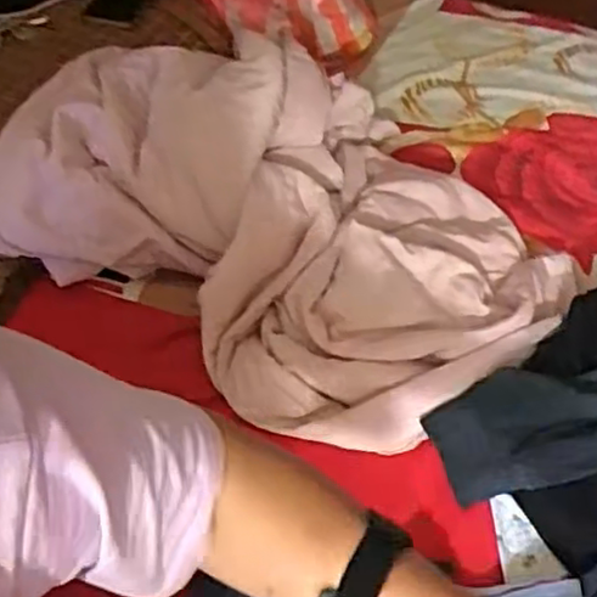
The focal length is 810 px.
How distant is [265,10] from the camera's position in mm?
1111

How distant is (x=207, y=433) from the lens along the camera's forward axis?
413 millimetres

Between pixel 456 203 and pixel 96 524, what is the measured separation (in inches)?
26.57

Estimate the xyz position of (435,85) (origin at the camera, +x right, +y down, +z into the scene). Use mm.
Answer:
(197, -304, 1154)

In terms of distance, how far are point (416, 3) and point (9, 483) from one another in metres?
1.189

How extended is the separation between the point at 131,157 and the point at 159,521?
1.776 feet

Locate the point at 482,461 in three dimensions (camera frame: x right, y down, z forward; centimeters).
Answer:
(16.8, 14.9, 73.2)

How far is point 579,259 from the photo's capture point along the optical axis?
3.087 ft

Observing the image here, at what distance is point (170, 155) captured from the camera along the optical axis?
32.01 inches

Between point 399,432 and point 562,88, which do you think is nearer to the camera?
point 399,432

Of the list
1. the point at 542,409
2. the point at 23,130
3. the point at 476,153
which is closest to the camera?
the point at 542,409

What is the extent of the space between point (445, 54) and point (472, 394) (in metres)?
0.643

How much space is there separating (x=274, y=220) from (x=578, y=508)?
0.398 meters

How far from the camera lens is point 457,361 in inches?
30.24

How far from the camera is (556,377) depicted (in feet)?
2.447

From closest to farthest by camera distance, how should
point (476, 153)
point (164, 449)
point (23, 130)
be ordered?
point (164, 449), point (23, 130), point (476, 153)

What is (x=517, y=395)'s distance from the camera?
744mm

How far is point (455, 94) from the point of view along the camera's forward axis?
1139 mm

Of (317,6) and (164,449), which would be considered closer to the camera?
(164,449)

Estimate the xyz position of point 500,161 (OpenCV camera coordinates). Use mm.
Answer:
(266, -181, 1059)

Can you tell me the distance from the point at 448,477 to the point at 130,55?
579 mm

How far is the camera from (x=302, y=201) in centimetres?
81.9

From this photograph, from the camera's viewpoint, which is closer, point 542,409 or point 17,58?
point 542,409
